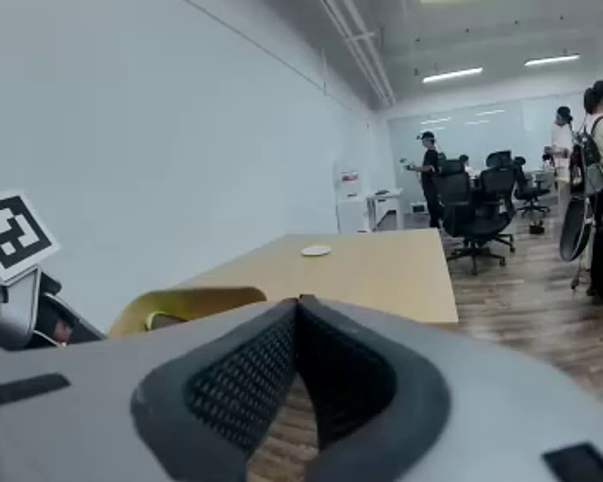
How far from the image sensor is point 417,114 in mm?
4871

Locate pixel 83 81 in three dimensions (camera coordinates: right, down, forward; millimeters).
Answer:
(-711, -458, 575)

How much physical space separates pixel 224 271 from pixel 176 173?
47.3 centimetres

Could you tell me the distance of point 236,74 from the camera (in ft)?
4.089

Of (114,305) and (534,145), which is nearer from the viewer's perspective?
(114,305)

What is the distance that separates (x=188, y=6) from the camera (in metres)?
0.860

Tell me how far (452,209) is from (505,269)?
0.802 meters

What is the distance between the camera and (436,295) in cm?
71.1

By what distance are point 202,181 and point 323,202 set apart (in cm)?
144.3

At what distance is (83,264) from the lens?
27.03 inches

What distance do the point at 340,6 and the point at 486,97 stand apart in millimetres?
4354

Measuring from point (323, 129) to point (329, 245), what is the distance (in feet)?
4.935

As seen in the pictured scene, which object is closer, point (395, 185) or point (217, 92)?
point (217, 92)

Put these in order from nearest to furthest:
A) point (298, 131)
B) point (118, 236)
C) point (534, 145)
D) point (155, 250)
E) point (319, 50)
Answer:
point (118, 236), point (155, 250), point (298, 131), point (319, 50), point (534, 145)

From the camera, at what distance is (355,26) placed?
2.191 m

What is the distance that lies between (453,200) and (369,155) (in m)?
2.154

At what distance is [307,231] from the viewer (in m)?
2.110

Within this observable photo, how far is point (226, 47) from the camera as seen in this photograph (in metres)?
1.146

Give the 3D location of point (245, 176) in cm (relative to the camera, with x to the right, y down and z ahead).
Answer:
(-31.3, -34.9, 139.0)

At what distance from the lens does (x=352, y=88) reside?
349.6cm

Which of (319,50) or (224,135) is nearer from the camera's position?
(224,135)

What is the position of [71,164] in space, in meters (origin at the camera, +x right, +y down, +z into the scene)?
(-0.697, -0.186, 0.610)

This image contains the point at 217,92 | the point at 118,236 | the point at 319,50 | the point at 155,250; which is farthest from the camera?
the point at 319,50
